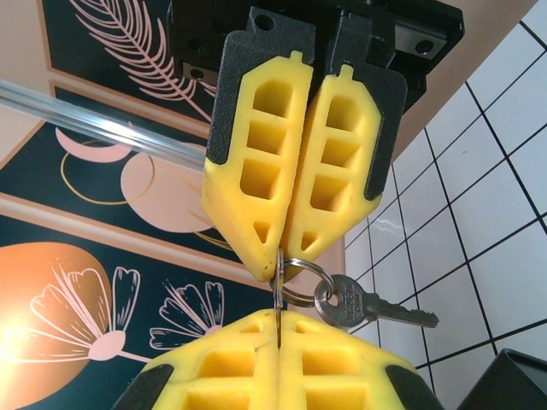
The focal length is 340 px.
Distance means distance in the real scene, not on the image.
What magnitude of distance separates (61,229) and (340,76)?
66.3cm

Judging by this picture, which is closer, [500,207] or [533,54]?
[500,207]

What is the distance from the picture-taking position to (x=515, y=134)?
42.1cm

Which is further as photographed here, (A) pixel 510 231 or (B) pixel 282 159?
(A) pixel 510 231

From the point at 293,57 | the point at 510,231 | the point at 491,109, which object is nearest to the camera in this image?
the point at 293,57

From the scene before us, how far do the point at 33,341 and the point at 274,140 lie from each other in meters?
0.583

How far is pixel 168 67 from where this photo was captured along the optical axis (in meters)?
0.655

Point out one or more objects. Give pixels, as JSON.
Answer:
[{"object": "key ring", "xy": [301, 297]}]

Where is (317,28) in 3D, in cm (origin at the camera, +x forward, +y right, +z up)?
(10.6, 1.4, 5.6)

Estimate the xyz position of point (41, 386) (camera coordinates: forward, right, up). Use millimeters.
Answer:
(475, -327, -255)

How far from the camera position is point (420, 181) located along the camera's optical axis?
0.582 metres

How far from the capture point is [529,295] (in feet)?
1.119

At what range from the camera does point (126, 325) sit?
0.562 metres

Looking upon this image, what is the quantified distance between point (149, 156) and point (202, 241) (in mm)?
250

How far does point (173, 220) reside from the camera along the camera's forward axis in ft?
2.347

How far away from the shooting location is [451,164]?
0.519 meters

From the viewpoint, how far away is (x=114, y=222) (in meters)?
0.662

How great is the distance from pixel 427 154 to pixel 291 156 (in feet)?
1.848
